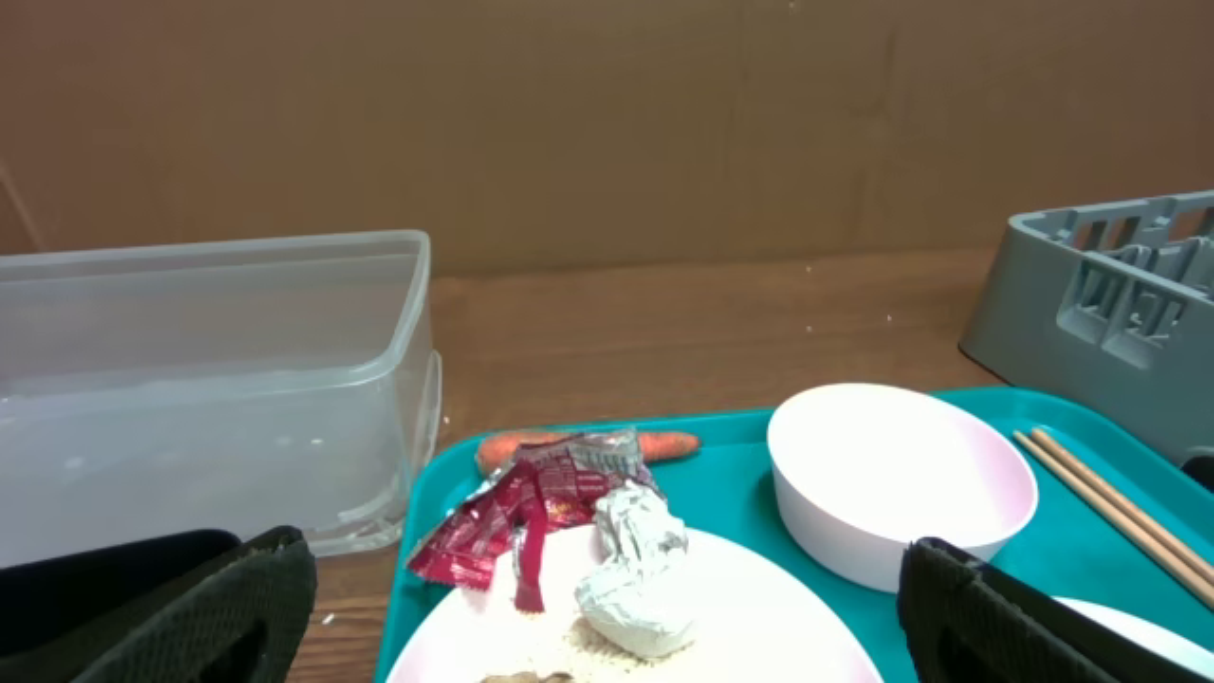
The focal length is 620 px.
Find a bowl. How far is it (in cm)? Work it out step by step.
Pixel: (896, 471)
Edges: (783, 514), (1003, 438)
Size in pixels = √((1003 - 783)² + (514 - 438)²) = 233 px
Real size ≈ 11.7 cm
Depth = focal length × real size / size in pixels = 620 × 11.7 / 233 = 31.1 cm
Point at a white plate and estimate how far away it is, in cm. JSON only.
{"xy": [772, 628], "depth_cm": 25.6}
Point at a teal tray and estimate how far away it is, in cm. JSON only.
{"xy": [1068, 556], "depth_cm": 29.5}
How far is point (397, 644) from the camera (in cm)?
25.3
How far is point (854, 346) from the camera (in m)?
0.478
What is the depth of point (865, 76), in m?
0.557
